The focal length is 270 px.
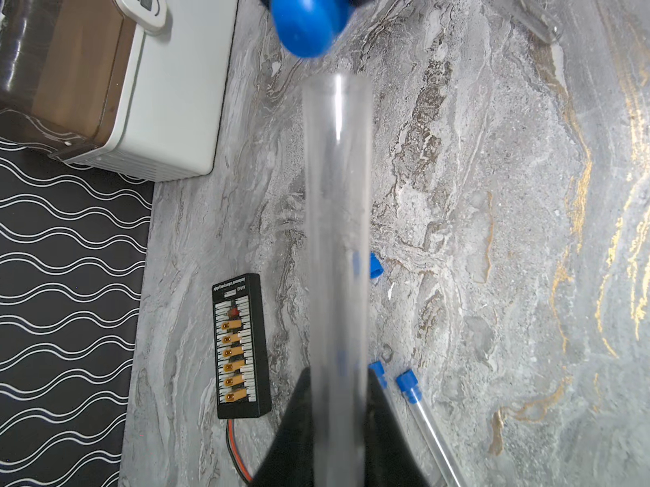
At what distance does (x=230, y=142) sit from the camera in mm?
413

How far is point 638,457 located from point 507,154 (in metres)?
0.196

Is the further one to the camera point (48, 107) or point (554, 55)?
point (48, 107)

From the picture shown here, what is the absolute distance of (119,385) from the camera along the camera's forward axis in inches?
20.07

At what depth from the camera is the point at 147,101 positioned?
34.3 cm

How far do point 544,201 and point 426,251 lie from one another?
0.093m

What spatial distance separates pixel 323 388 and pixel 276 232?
0.897ft

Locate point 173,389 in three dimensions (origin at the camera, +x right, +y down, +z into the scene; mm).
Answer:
(-212, 192, 413)

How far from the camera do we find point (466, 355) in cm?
20.7

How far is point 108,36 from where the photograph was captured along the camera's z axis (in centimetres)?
30.5

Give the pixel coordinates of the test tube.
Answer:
(337, 189)

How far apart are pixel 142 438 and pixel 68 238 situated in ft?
1.037

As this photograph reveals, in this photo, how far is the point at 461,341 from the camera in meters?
0.211

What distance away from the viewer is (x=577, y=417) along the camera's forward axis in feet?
0.553

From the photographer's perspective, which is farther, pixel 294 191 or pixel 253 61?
pixel 253 61

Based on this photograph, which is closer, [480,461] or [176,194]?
[480,461]

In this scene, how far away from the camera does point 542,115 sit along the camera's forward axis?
0.194 m

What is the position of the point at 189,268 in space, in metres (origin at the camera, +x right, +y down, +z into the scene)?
(-0.202, 0.034, 0.431)
